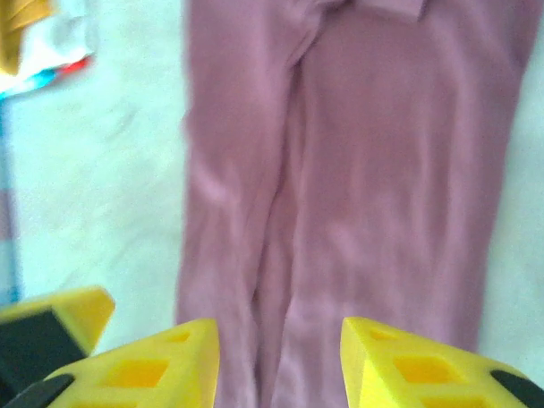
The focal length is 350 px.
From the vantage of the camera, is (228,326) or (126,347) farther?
(228,326)

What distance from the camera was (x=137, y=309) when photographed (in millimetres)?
361

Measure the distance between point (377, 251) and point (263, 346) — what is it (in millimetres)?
115

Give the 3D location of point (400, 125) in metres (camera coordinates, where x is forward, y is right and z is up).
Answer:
(0.188, 0.069, 0.042)

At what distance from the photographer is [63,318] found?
0.627 feet

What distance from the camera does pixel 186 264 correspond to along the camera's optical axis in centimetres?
30.4

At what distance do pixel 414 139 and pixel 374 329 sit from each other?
132 millimetres

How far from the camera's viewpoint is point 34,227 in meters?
0.499

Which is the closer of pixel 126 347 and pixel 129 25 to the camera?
pixel 126 347

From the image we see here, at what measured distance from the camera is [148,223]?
332 mm

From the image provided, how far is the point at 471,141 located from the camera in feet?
0.554

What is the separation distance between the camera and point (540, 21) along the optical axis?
0.490ft

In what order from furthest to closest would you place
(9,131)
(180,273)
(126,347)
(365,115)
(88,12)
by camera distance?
(9,131), (88,12), (180,273), (365,115), (126,347)

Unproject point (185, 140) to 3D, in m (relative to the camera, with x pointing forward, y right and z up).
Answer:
(0.290, -0.071, 0.053)

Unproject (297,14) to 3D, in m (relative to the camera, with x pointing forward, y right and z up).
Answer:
(0.217, 0.016, 0.118)

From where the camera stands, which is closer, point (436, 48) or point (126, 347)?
point (126, 347)

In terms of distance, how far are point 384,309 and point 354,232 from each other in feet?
0.153

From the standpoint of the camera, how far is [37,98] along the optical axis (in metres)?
0.447

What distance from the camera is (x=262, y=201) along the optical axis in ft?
0.813

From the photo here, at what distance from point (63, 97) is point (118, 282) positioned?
223mm

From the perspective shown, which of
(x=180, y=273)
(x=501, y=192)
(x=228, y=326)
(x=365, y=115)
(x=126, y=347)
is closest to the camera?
(x=126, y=347)

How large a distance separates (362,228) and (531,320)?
0.090 m

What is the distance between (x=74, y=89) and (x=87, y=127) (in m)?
0.048
